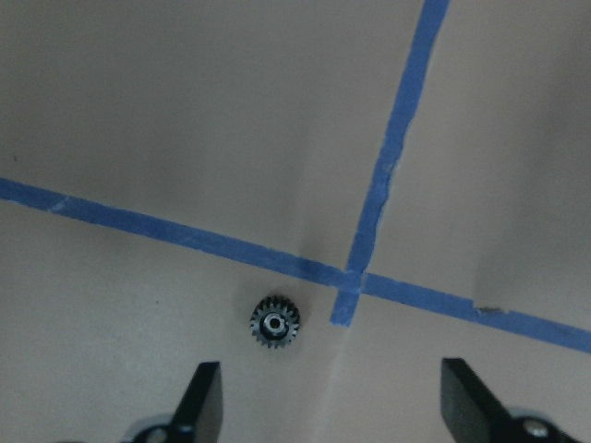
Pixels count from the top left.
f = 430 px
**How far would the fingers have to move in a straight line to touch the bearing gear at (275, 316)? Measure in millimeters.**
42 millimeters away.

